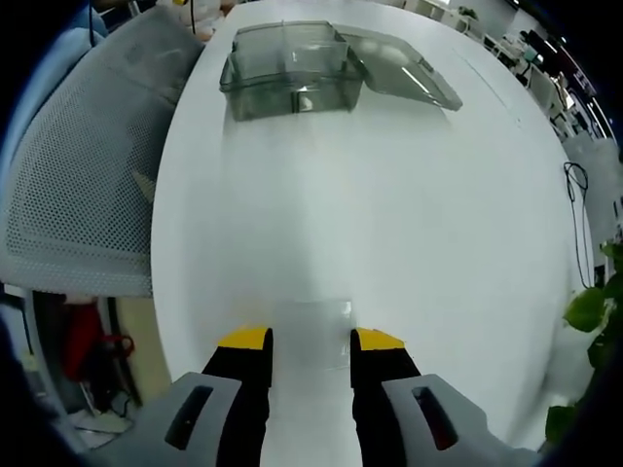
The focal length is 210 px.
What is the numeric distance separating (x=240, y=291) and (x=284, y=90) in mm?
152

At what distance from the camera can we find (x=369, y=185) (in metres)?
0.15

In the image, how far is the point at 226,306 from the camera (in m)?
0.12

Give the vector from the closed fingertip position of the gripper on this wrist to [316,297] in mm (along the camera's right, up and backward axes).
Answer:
(-1, 24, -3)

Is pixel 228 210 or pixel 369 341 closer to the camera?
pixel 369 341

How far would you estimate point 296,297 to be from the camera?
0.421ft

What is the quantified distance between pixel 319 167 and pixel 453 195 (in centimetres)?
12.0

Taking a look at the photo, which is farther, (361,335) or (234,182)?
(234,182)

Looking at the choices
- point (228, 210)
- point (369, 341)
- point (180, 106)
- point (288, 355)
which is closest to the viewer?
point (369, 341)

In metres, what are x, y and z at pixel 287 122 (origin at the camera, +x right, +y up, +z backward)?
(-0.022, 0.102, -0.161)

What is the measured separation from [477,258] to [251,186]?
7.78 inches

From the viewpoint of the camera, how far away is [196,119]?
16.3cm

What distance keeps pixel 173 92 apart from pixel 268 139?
0.21 metres

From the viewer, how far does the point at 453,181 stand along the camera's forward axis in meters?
0.15

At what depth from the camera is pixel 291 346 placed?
12.1cm

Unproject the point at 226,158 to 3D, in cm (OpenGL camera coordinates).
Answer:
(-7.1, 6.6, -15.1)

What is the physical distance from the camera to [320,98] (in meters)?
0.14

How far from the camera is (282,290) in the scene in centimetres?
12.9

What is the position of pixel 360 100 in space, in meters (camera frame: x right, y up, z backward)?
(0.049, 0.139, -0.171)

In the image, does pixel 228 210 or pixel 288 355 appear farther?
pixel 228 210

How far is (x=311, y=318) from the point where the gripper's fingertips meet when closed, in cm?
1.1

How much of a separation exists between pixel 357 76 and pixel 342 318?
0.585 feet

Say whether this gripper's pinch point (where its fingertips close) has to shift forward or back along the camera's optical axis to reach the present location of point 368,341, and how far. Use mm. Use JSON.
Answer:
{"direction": "back", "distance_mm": 36}

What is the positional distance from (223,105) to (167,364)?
246mm

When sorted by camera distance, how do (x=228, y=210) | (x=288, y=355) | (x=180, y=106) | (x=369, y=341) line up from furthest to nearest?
(x=180, y=106), (x=228, y=210), (x=288, y=355), (x=369, y=341)

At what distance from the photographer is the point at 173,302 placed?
0.12 m

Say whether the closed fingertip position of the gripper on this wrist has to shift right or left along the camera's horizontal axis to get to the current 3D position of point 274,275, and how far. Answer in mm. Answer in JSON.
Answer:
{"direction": "left", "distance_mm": 28}
